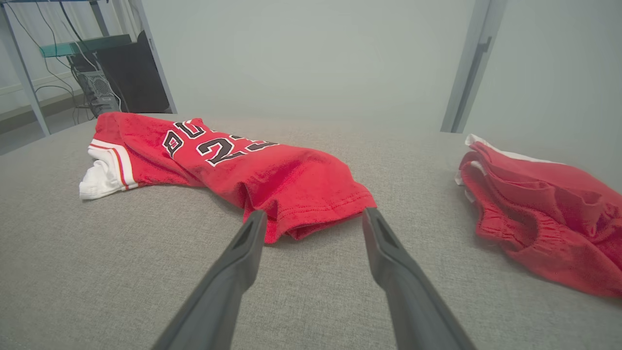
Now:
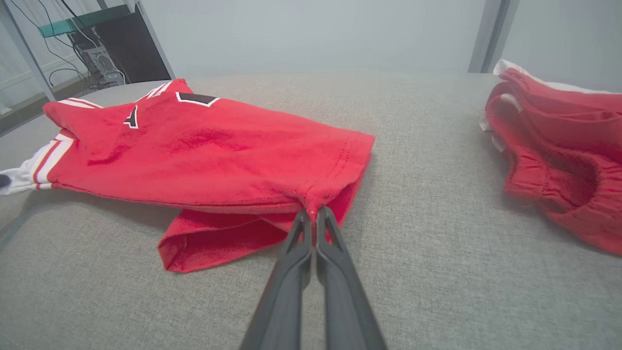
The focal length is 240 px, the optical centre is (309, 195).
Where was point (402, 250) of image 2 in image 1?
hidden
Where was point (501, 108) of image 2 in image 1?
[471, 171]
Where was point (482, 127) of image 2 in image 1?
[457, 182]
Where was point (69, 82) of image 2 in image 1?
[56, 99]
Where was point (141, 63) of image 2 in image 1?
[138, 90]
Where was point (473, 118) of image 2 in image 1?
[449, 174]
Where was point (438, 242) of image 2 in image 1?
[429, 271]
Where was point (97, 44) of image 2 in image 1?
[97, 68]
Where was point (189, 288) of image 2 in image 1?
hidden
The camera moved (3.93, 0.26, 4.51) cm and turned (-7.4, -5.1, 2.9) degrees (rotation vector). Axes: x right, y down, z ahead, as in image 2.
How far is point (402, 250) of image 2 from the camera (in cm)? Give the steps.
Match in image 1: hidden, so can't triangulate
Depth by eye ≈ 15.0 cm
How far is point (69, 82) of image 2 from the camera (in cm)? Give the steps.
Match in image 1: (56, 99)
Lens distortion: too large to triangulate
Depth by eye ≈ 197.3 cm
